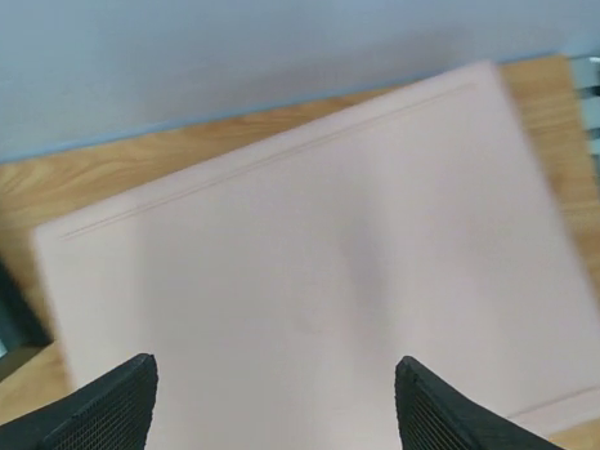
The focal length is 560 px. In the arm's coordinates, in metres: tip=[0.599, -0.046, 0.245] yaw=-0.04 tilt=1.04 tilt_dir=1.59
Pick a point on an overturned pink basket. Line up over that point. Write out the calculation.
Overturned pink basket: at (323, 246)
Where the gripper would land: (313, 376)
Error right in the image ≈ 0.005 m
Error up in the image ≈ 0.065 m
Image right, in the arm's axes = (cos(yaw), sin(yaw)) = (cos(-0.04), sin(-0.04)) = (0.999, -0.040)
Image up, in the arm's axes = (-sin(yaw), cos(yaw)) = (0.040, 0.999)
Move = error right × image right + error up × image up = 0.005 × (0.999, -0.040) + 0.065 × (0.040, 0.999) = (0.008, 0.065) m
New position = tip + move = (0.599, -0.046) + (0.008, 0.065) = (0.607, 0.019) m
Distance to move = √(0.008² + 0.065²) = 0.065 m
Lined up to begin with (within 0.02 m)? 0.065 ≥ 0.02, so no
